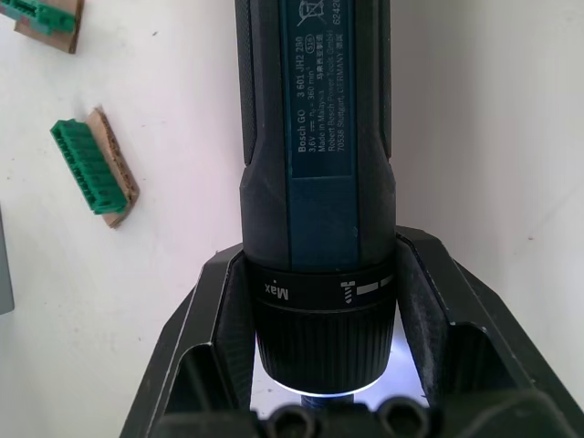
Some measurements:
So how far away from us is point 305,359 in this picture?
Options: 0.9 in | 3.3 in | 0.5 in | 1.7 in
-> 3.3 in
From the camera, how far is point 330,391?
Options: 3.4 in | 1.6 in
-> 3.4 in
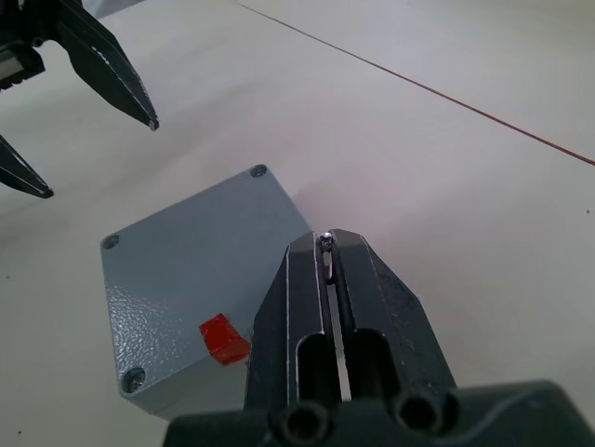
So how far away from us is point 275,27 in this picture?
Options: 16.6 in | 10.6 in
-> 16.6 in
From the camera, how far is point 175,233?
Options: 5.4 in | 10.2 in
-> 5.4 in
